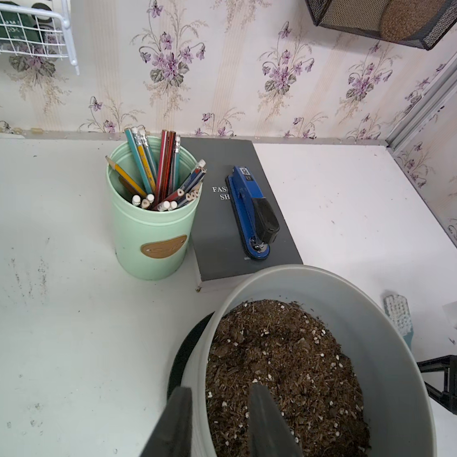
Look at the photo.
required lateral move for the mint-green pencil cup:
left
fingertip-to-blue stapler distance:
32 centimeters
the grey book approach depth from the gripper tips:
28 centimeters
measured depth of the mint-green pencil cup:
30 centimeters
